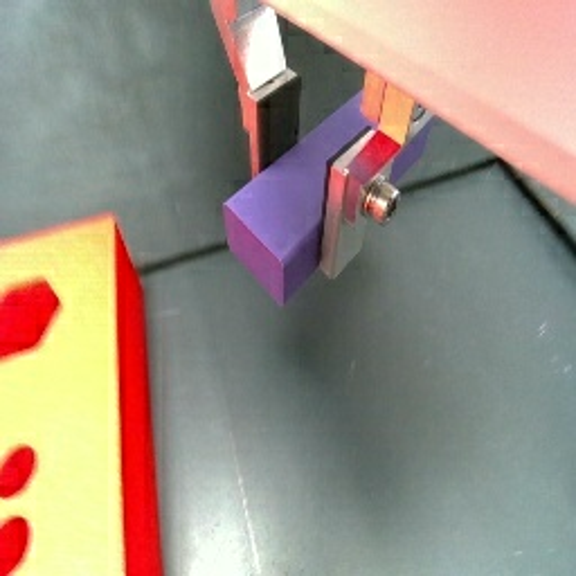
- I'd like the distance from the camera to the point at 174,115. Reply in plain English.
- The depth is 8.8 inches.
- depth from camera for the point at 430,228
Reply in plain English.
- Estimated at 10.2 inches.
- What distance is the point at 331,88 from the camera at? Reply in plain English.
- The depth is 9.5 inches.
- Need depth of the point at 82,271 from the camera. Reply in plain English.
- About 7.0 inches.
